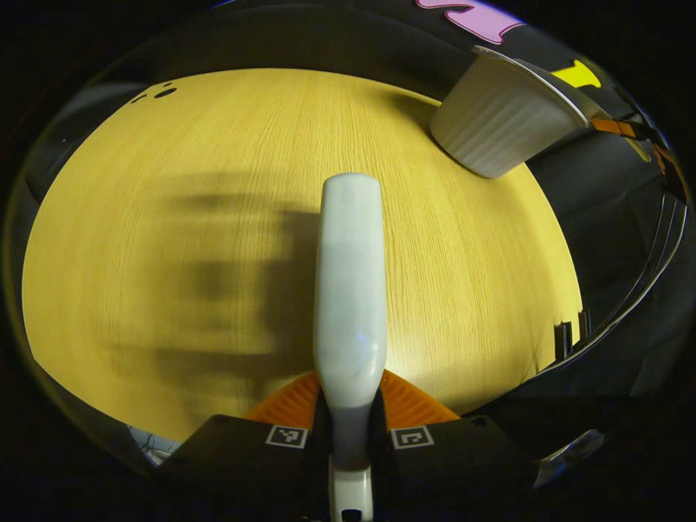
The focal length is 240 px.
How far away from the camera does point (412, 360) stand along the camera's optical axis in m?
0.174

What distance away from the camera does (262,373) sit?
143 millimetres

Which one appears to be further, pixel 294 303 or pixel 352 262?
pixel 294 303

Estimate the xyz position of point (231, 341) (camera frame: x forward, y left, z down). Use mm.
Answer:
(146, 86, 67)

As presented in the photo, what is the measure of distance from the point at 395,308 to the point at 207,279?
0.505ft

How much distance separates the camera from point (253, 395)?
135 millimetres

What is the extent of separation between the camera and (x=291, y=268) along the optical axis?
176mm

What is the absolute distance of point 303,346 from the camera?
0.520 feet

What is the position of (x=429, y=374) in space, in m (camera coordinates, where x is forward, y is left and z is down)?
(0.173, -0.072, 0.114)

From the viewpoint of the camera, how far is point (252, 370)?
5.61 inches

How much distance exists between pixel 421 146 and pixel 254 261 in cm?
27.7

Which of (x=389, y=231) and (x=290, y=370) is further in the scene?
(x=389, y=231)

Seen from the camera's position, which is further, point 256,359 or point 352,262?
point 256,359

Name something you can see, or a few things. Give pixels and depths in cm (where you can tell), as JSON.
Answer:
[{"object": "counter", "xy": [177, 217]}, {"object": "broom", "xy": [349, 275], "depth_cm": 9.9}]

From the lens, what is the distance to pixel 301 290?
172mm

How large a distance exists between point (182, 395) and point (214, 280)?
11.4 cm

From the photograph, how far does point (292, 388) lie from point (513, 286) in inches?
10.61

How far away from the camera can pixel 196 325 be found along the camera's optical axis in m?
0.142
